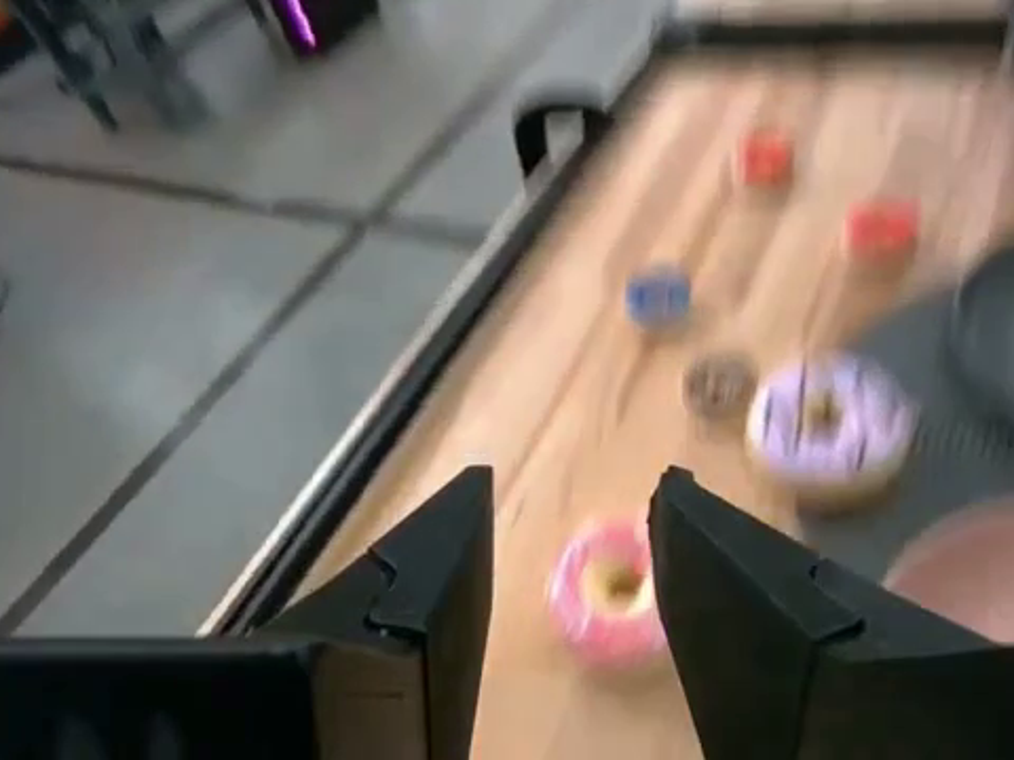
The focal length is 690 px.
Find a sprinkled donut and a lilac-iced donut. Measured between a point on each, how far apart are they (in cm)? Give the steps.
Sprinkled donut: at (603, 594), depth ≈ 35.0 cm
Lilac-iced donut: at (833, 410), depth ≈ 38.0 cm
Gap across the image ≈ 16.1 cm
Depth gap = 38.0 − 35.0 = 3.0 cm
Straight-line distance = √(gap across the image² + depth gap²) = √(16.1² + 3.0²) = 16.4 cm
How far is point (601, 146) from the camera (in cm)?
65.7
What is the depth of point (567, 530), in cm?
41.0
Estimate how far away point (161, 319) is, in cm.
229.4
